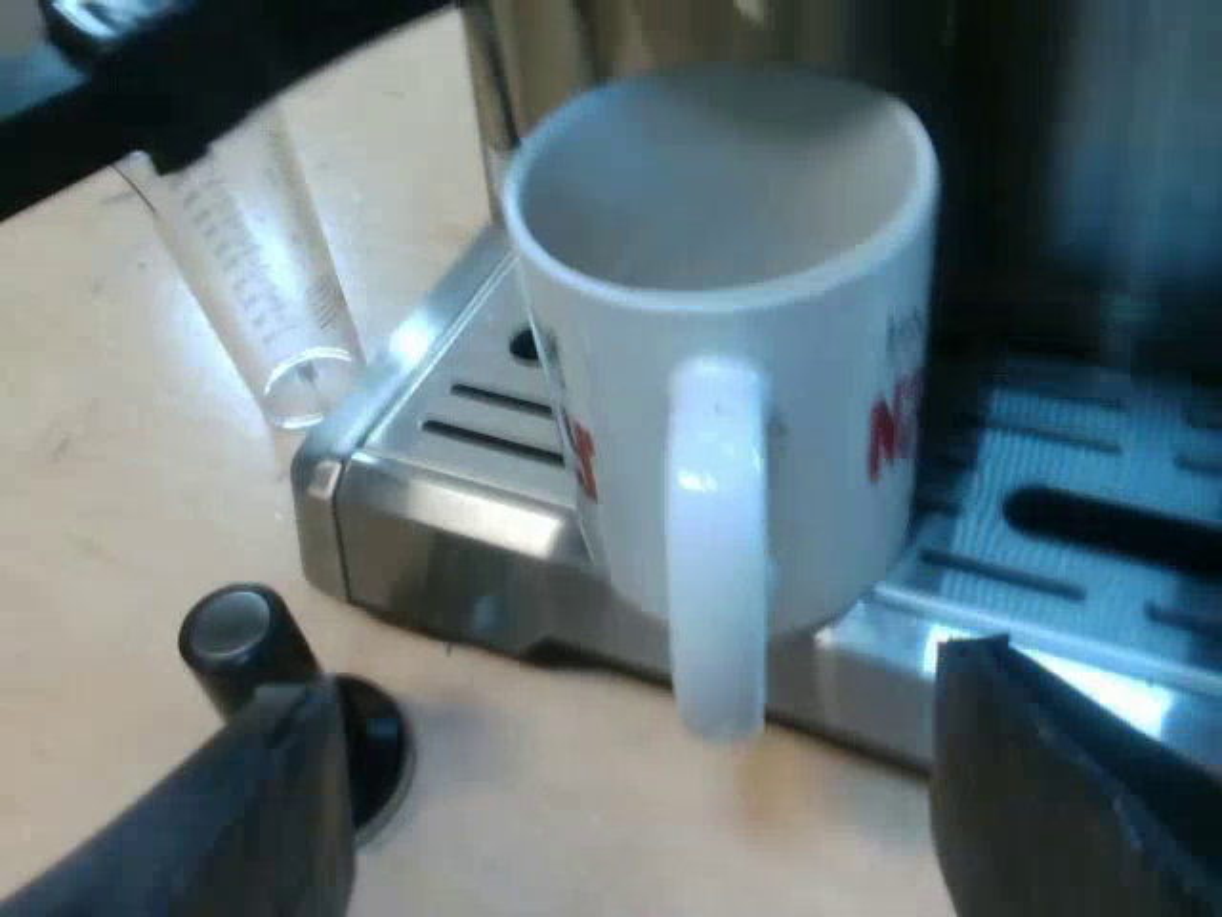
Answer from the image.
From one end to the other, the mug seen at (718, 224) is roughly 12.3 cm.
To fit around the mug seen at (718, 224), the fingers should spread 7.4 cm.
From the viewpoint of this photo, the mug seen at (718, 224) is 25.2 cm away.
